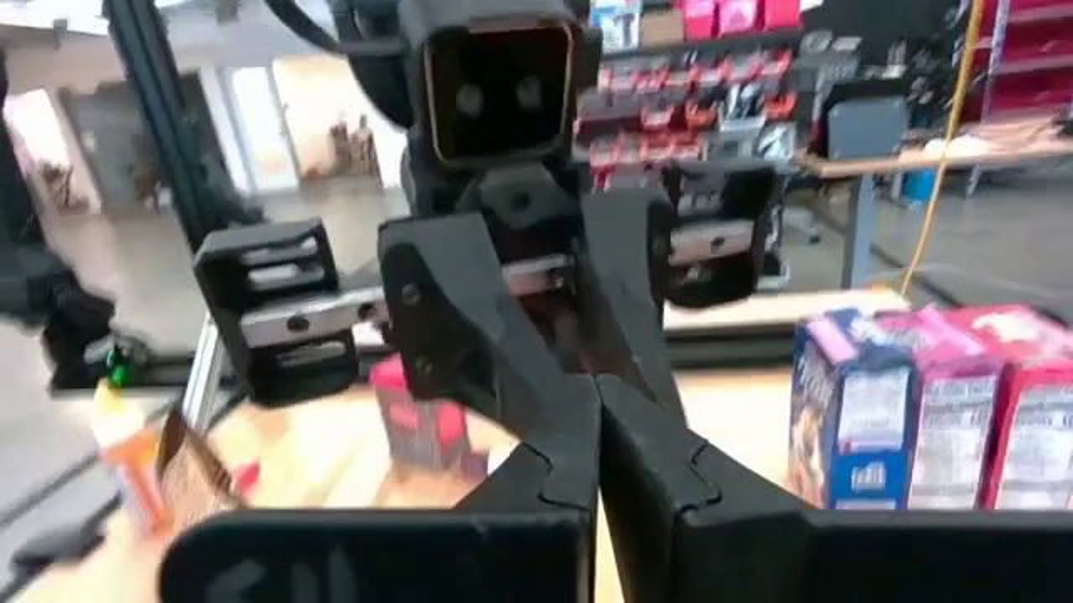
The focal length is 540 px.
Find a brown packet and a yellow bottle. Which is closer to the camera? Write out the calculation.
Brown packet: pixel (198, 494), depth ≈ 33.3 cm
Yellow bottle: pixel (128, 441), depth ≈ 39.1 cm
Comparison: 33.3 < 39.1
Answer: brown packet
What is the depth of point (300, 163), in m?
4.462
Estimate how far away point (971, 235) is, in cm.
316.1
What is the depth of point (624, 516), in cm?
8.1
